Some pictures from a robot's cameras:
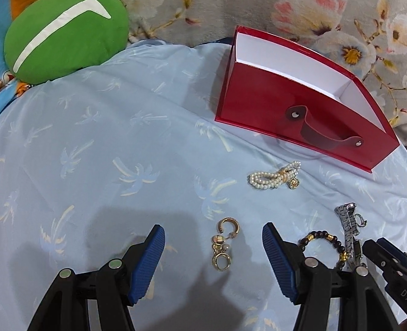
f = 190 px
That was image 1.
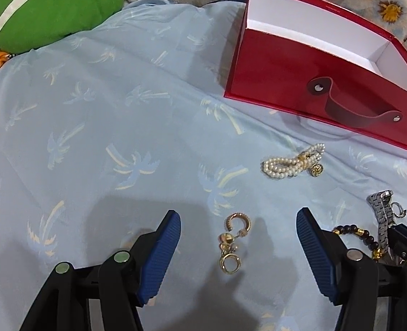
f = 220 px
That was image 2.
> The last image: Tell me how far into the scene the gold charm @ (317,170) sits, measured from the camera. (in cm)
19.4 centimeters
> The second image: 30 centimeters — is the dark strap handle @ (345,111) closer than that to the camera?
yes
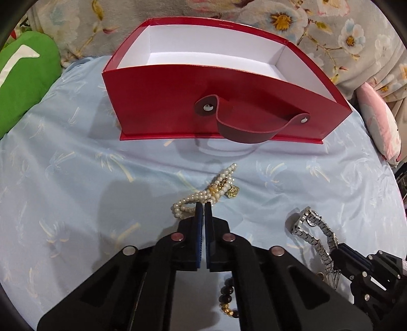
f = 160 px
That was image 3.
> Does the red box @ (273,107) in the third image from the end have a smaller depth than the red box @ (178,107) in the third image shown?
no
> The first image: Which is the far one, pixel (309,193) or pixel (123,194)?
pixel (309,193)
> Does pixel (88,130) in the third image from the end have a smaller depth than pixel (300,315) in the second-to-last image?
no
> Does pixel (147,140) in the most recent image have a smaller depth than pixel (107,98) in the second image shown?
yes
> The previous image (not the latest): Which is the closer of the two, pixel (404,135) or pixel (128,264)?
pixel (128,264)
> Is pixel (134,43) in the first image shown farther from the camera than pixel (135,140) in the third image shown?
yes
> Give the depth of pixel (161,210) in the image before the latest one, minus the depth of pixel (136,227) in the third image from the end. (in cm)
2.3 centimeters
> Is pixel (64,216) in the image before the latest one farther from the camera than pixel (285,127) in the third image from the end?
no
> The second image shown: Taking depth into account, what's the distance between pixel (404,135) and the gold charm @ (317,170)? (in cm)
19.3 centimeters
